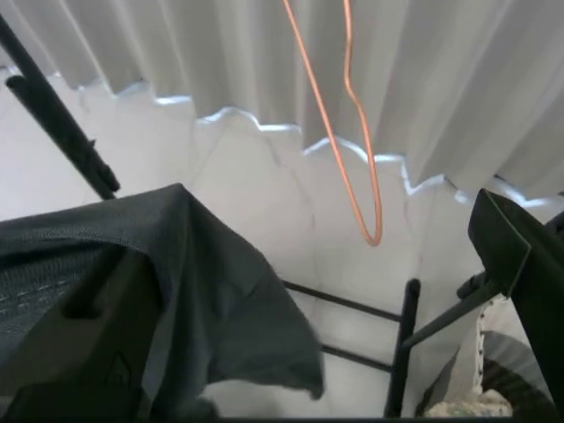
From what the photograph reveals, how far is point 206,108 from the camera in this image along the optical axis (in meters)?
1.435

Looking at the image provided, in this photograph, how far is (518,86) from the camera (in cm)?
90.0

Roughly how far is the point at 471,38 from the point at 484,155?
38.5 cm

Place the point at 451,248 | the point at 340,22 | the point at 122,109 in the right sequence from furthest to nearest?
1. the point at 122,109
2. the point at 451,248
3. the point at 340,22

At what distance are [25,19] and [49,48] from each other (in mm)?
113

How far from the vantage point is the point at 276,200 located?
4.246ft

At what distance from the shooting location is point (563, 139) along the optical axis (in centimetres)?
102.5

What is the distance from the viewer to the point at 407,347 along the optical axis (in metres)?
0.994

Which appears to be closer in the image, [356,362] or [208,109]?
[356,362]

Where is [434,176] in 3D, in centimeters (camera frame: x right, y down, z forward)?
(53.0, -12.1, 129.7)

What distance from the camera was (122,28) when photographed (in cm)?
128.2

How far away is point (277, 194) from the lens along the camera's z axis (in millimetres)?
1305

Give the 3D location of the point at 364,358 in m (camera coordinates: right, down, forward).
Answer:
(0.232, 0.410, 1.048)

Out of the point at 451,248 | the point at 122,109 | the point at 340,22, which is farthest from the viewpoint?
the point at 122,109

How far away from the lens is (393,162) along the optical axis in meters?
1.349

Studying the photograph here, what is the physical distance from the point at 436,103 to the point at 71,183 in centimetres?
120.6

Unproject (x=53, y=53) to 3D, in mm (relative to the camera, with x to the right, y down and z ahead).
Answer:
(-812, -563, 1386)

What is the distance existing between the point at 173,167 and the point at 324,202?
546 millimetres

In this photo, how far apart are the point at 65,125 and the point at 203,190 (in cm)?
71.3

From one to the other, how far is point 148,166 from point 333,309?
0.802m

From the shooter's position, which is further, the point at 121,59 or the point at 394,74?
the point at 121,59

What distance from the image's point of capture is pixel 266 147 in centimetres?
140.1
